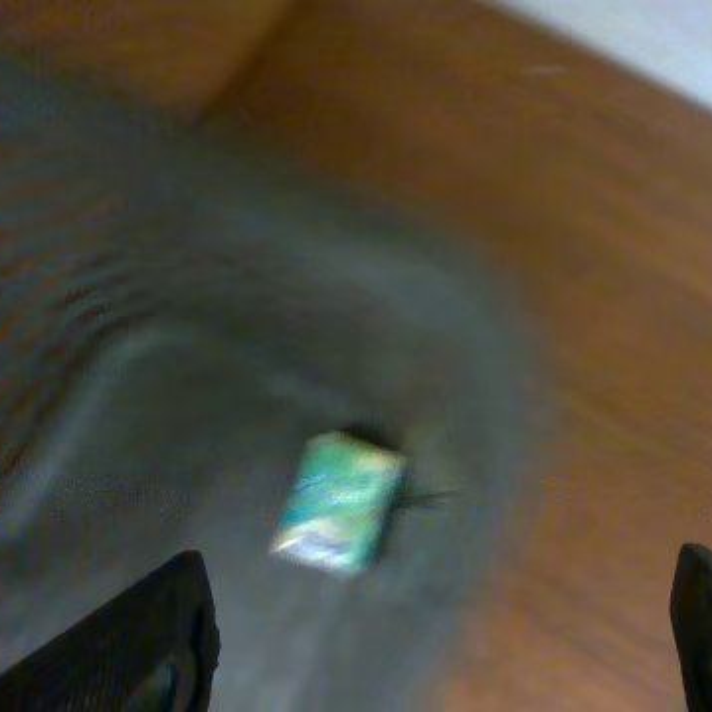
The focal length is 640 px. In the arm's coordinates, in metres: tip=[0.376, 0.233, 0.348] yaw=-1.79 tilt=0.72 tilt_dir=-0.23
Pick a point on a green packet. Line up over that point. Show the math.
Green packet: pixel (351, 471)
Going straight down, the gripper lands at: (439, 540)
Offset right in the picture ≈ -0.055 m
Offset up in the picture ≈ 0.041 m
Picture right, in the arm's axes = (cos(yaw), sin(yaw)) = (cos(-1.79), sin(-1.79)) = (-0.217, -0.976)
Picture up, in the arm's axes = (-sin(yaw), cos(yaw)) = (0.976, -0.217)
Move = offset right · picture right + offset up · picture up = -0.055 · (-0.217, -0.976) + 0.041 · (0.976, -0.217) = (0.052, 0.045) m
Goal = tip + move = (0.376, 0.233) + (0.052, 0.045) = (0.428, 0.278) m
Length of the move = √(0.052² + 0.045²) = 0.069 m
Already lined up (within 0.02 m)? 0.069 ≥ 0.02, so no
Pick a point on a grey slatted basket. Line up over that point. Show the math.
Grey slatted basket: pixel (117, 309)
Going straight down, the gripper lands at: (439, 540)
Offset right in the picture ≈ -0.221 m
Offset up in the picture ≈ 0.149 m
Picture right, in the arm's axes = (cos(yaw), sin(yaw)) = (cos(-1.79), sin(-1.79)) = (-0.217, -0.976)
Picture up, in the arm's axes = (-sin(yaw), cos(yaw)) = (0.976, -0.217)
Move = offset right · picture right + offset up · picture up = -0.221 · (-0.217, -0.976) + 0.149 · (0.976, -0.217) = (0.193, 0.183) m
Goal = tip + move = (0.376, 0.233) + (0.193, 0.183) = (0.569, 0.416) m
Length of the move = √(0.193² + 0.183²) = 0.266 m
Already lined up (within 0.02 m)? 0.266 ≥ 0.02, so no
